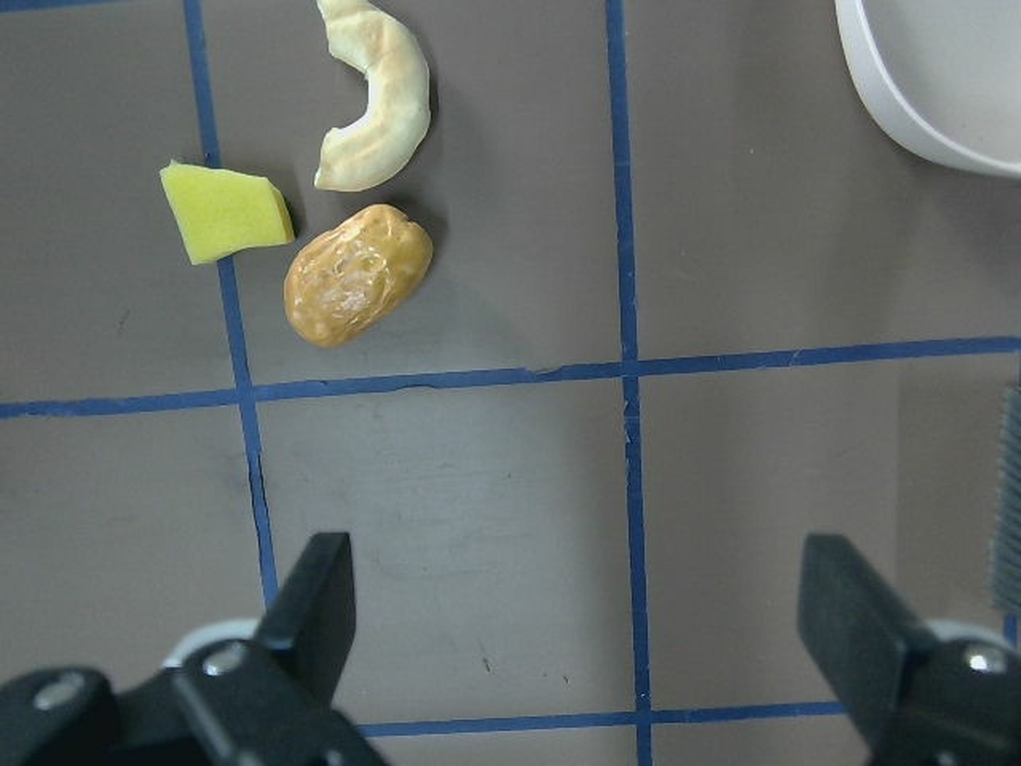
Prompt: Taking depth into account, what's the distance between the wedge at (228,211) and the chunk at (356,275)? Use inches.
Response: From the wedge at (228,211) to the chunk at (356,275) it is 3.4 inches.

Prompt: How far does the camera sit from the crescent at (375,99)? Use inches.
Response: From the viewpoint of this photo, the crescent at (375,99) is 15.9 inches away.

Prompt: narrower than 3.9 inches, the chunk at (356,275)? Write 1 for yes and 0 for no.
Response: 1

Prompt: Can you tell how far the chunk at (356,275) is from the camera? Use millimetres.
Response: The chunk at (356,275) sits 398 millimetres from the camera.

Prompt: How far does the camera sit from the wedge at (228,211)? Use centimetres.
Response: From where the picture was taken, the wedge at (228,211) is about 41.4 centimetres away.

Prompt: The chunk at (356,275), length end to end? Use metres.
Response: From one end to the other, the chunk at (356,275) is roughly 0.091 metres.

